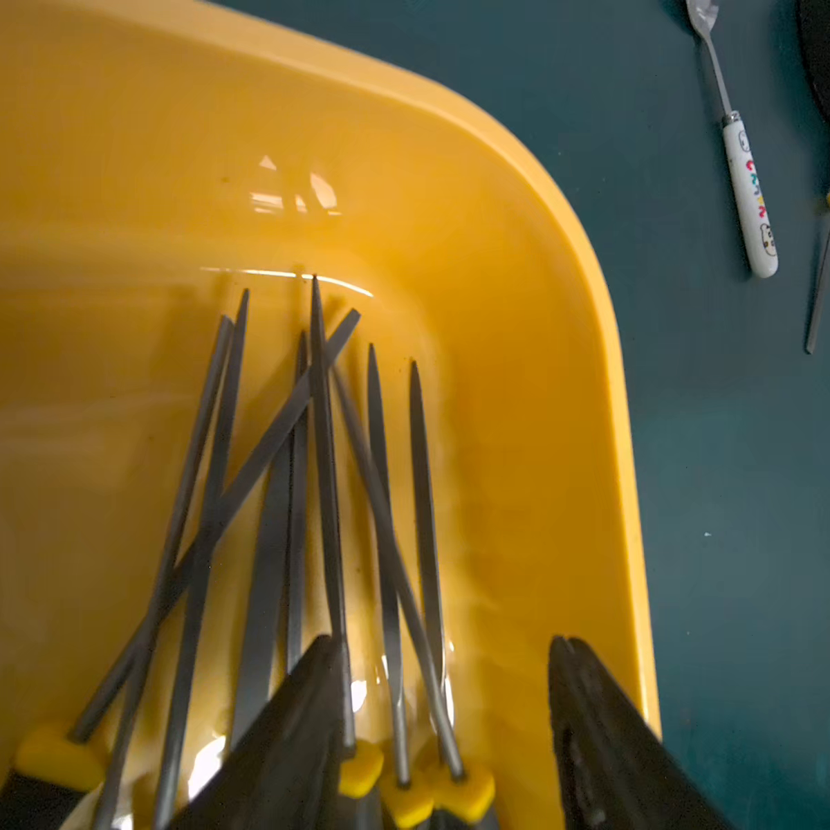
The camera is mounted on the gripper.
Q: For the tool to point directly at the glossy yellow plastic storage box near (64,168), does it move up or down in the camera picture?
A: Up.
Q: How deep is the glossy yellow plastic storage box near (64,168) relative to the fingertips, in the gripper's pointing direction? Report lengths in cm.
A: 3 cm.
Q: left/right distance from the fingertips to the glossy yellow plastic storage box near (64,168)
Report lengths in cm.
A: 7 cm to the left.
